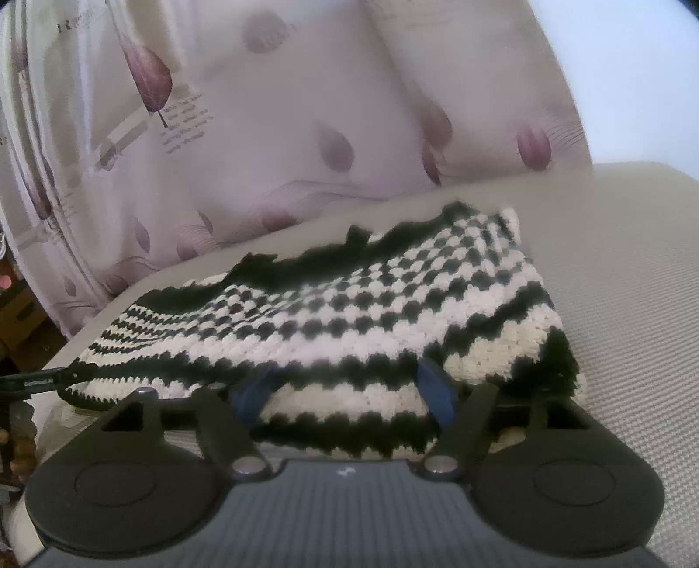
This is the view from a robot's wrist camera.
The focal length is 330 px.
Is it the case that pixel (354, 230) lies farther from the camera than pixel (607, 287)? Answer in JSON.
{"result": true}
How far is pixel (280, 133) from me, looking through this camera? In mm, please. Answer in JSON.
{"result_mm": 472}
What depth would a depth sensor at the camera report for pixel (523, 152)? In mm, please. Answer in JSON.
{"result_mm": 396}
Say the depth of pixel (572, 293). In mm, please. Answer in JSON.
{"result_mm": 175}
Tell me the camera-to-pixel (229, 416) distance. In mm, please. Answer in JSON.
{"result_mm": 74}
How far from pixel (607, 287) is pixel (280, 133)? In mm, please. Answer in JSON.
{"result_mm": 485}
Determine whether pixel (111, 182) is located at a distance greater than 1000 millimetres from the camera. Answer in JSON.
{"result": false}
